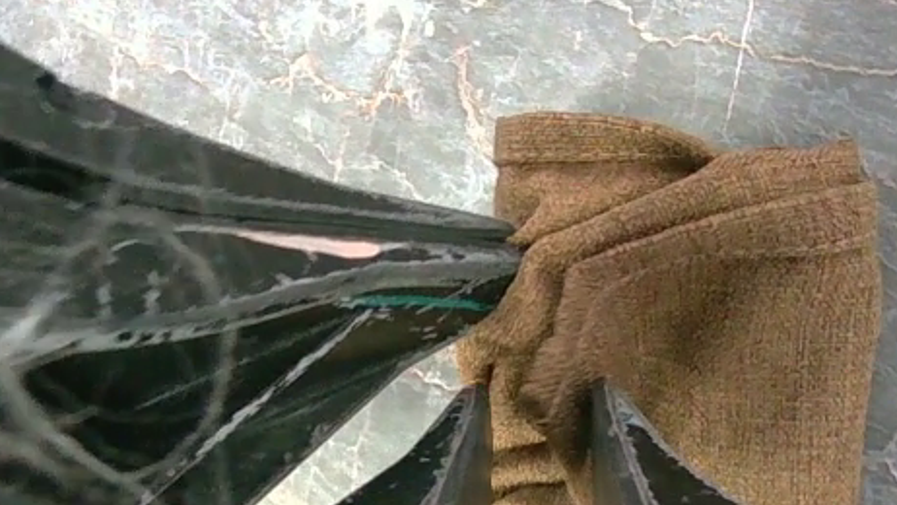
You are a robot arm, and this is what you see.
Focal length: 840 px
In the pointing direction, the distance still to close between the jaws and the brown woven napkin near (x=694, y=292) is 2 cm.
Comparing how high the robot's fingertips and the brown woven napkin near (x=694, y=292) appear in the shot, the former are lower.
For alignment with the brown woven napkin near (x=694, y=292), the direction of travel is right.
